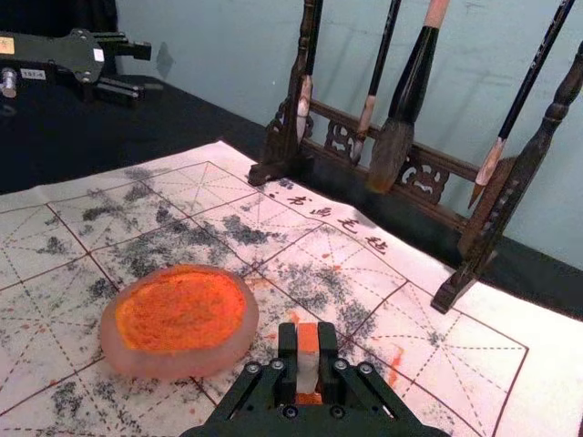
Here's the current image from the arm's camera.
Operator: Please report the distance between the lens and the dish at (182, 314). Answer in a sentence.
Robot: In this image, the depth of the dish at (182, 314) is roughly 9.6 inches.
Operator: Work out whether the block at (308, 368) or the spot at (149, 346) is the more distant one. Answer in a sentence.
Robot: Of the block at (308, 368) and the spot at (149, 346), the camera is farther from the spot at (149, 346).
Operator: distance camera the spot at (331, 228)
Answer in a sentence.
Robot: From the lens, the spot at (331, 228) is about 14.4 inches away.
